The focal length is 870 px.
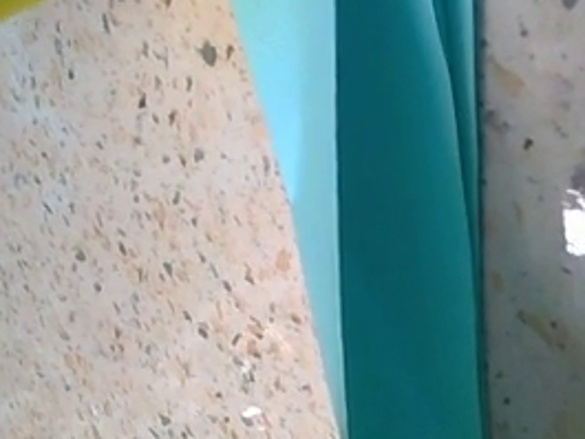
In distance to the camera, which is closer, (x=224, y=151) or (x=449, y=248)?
(x=449, y=248)

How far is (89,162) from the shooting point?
16.4 centimetres

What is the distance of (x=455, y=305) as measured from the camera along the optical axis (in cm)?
9.0

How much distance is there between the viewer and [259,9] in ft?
0.35

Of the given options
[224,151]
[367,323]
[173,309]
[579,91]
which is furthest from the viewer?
[173,309]

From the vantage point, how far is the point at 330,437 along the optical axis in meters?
0.12

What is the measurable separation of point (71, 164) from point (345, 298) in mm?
91

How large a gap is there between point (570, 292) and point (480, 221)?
12 mm

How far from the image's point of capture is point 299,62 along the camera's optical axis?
0.10 m

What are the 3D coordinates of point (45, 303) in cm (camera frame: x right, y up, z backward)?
(-5.5, -1.9, -20.4)

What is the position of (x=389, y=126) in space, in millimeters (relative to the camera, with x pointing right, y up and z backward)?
(10, 10, -89)

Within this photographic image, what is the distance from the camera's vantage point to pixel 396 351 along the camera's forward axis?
95 millimetres

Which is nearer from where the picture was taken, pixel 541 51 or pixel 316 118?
pixel 541 51

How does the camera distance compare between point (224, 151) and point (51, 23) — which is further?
point (51, 23)

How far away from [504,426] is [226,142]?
2.22 inches

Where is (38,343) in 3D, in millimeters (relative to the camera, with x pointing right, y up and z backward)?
(-59, -29, -214)

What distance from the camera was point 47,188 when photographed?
0.18 meters

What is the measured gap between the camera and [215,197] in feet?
0.43

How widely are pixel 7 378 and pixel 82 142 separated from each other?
104 millimetres

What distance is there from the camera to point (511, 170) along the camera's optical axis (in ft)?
0.27

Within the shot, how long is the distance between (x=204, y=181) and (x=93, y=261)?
0.169 feet

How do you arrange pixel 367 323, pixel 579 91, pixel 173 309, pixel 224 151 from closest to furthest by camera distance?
pixel 579 91
pixel 367 323
pixel 224 151
pixel 173 309

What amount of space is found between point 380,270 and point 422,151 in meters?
0.01
